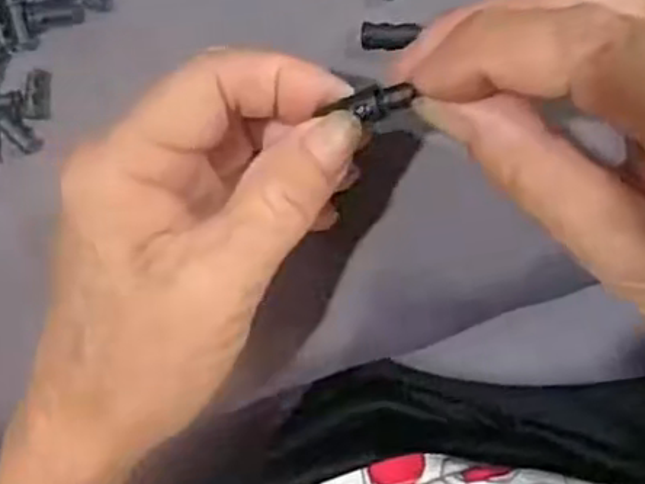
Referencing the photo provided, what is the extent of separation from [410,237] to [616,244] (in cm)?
8.7

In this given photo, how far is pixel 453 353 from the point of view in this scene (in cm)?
38.8

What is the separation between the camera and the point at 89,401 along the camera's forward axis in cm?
21.0

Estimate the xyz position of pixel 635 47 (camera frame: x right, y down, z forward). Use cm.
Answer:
(6.3, -4.0, 17.5)

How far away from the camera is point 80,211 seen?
20.6cm

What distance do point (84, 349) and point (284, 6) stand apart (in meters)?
0.14

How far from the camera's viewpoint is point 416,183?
10.86 inches

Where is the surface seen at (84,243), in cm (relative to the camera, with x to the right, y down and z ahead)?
(-6.0, 0.1, 20.6)

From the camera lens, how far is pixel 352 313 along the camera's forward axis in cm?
27.9

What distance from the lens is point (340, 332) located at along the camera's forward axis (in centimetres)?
28.0

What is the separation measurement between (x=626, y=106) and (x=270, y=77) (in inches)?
3.43

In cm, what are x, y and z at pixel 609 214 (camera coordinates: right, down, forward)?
(6.4, -0.7, 19.9)

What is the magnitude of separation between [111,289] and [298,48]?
0.12 metres

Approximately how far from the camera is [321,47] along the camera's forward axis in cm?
28.0

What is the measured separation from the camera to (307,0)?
0.28 metres

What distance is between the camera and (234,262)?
8.10 inches

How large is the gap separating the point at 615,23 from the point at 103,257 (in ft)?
0.42
